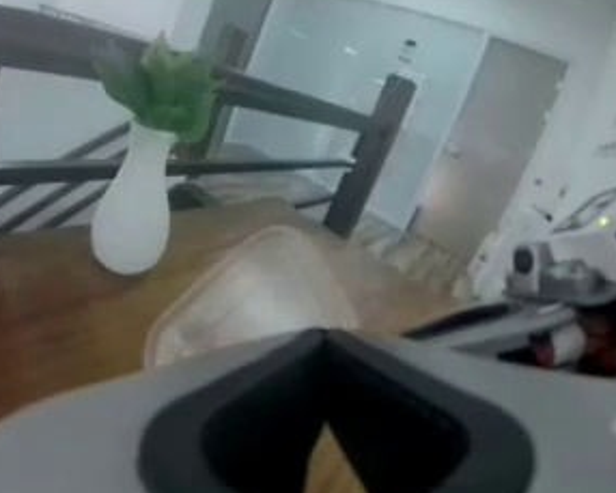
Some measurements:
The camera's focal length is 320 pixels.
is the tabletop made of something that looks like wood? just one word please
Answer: yes
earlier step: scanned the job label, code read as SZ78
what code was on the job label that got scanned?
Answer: SZ78
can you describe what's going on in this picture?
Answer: a gripper is hovering over a wooden table that has a white vase with green leaves and a pale, see-through tray-like item on it. behind the table there's a dark railing, with a door and a glassy partition further back. the view is tilted and a bit blurry.
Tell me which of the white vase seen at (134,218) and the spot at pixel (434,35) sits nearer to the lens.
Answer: The white vase seen at (134,218), by the look of it.
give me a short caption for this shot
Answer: gripper above a wooden table
